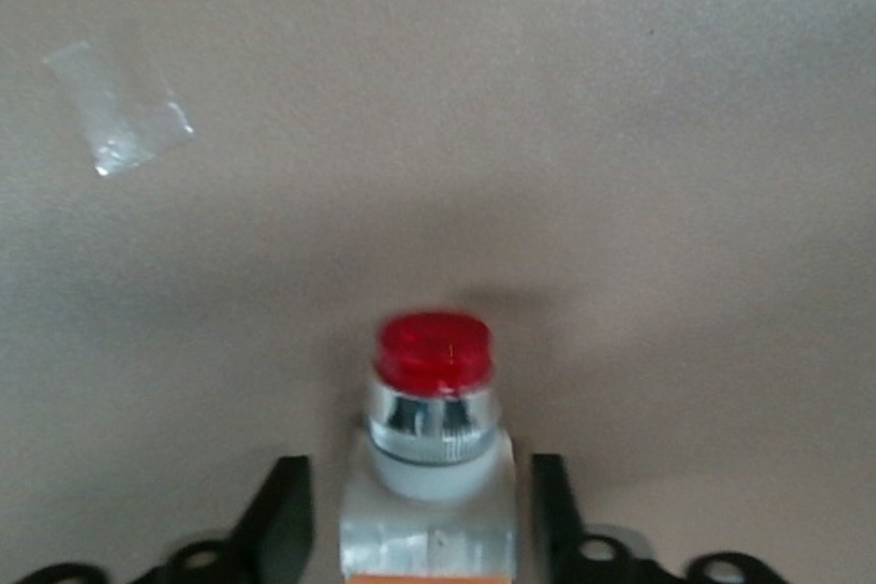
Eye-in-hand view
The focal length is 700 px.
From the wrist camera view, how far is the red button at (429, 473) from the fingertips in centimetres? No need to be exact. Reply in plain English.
Close to 3 cm.
